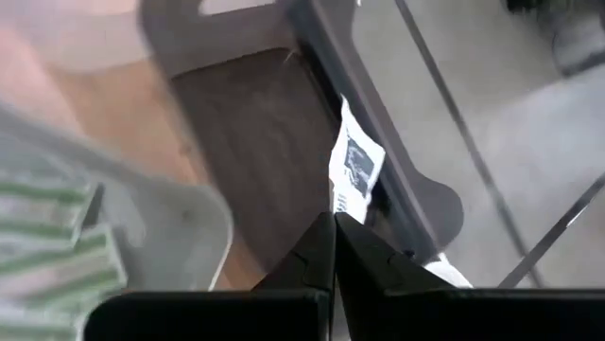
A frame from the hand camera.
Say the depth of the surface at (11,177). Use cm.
Approximately 16.7 cm
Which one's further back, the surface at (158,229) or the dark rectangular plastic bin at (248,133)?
The dark rectangular plastic bin at (248,133)
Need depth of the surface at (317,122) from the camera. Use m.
Approximately 0.258 m
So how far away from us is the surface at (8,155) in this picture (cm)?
Approximately 16.8 cm
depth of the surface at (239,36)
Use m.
Approximately 0.240 m
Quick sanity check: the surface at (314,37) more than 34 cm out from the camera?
No
